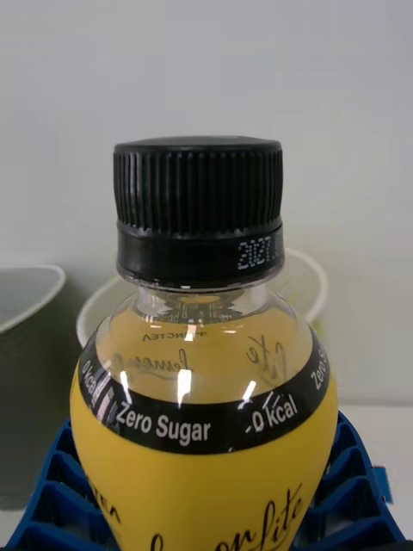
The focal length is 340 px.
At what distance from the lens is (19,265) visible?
0.442m

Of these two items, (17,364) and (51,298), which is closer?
(17,364)

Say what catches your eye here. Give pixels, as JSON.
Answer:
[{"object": "black cap", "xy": [197, 211]}]

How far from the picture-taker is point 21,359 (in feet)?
1.042

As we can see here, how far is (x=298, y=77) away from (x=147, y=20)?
140 millimetres

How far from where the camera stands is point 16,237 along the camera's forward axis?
42.5 cm

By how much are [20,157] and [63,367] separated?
0.782ft

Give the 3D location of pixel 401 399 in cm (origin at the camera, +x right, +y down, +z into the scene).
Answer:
(24.5, 15.3, 41.7)

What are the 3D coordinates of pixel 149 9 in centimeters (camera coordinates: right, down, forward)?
(-4.8, -22.9, 28.8)

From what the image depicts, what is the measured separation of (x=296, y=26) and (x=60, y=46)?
215 mm

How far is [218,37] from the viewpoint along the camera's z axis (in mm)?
286

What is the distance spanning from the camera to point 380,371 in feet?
1.336

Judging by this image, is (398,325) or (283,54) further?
(398,325)

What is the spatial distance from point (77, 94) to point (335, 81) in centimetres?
24.2

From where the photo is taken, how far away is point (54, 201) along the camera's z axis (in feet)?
1.285

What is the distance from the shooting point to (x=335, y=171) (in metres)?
0.316

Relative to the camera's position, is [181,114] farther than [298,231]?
No

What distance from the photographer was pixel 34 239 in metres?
0.422
